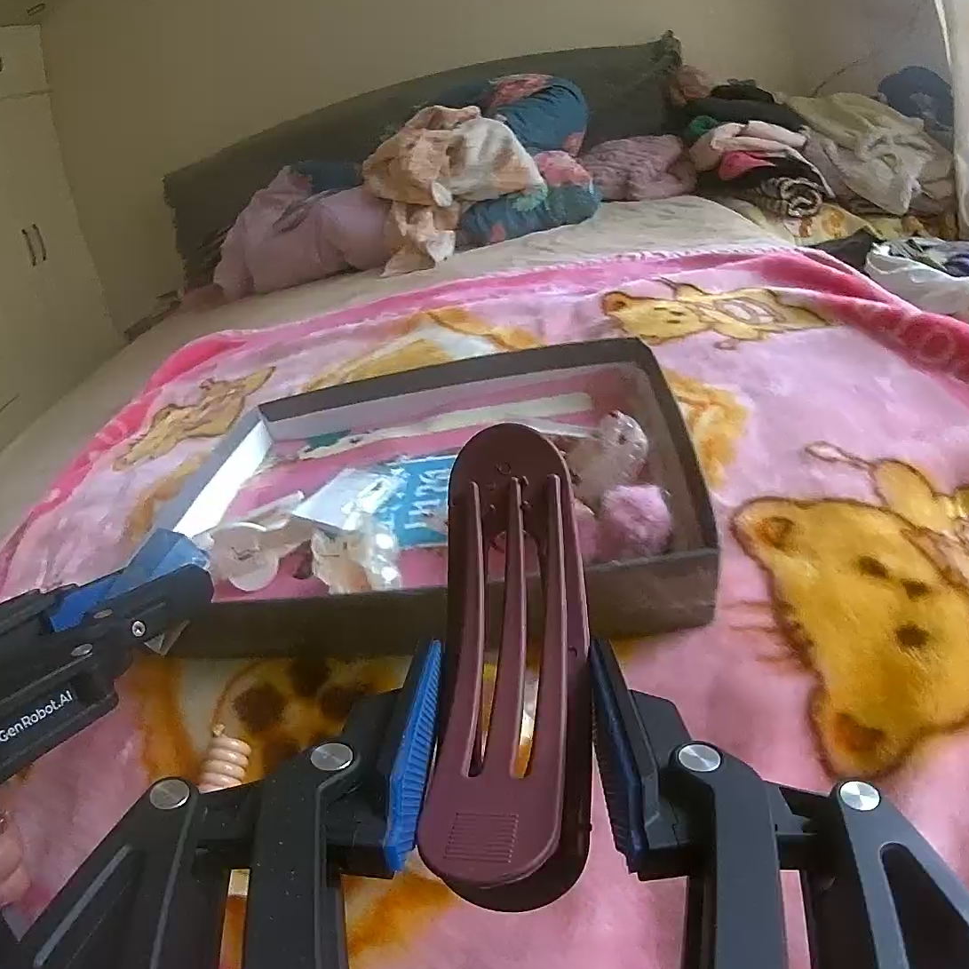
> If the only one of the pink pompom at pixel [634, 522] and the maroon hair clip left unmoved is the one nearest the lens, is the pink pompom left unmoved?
No
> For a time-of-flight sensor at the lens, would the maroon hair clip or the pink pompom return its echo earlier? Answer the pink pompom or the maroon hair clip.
The maroon hair clip
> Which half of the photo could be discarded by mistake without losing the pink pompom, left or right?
Left
